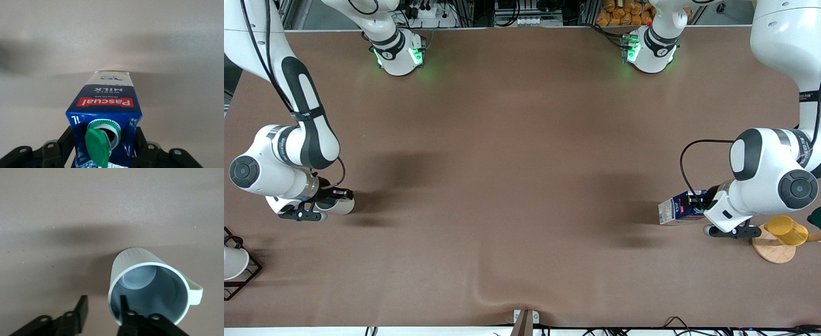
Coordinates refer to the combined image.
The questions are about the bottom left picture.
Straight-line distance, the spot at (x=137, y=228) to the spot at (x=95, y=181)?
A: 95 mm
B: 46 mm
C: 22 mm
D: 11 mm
A

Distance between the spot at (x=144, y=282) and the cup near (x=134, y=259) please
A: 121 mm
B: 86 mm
B

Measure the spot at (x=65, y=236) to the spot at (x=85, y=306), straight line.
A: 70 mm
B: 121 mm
B

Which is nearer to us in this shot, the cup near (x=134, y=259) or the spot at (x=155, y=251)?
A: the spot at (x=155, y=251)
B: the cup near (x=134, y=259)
B

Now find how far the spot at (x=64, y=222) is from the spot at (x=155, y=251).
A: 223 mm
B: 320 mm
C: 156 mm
C

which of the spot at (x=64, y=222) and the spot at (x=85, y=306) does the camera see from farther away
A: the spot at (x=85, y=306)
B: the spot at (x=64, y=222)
B

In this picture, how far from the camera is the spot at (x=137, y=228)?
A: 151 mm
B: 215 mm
B

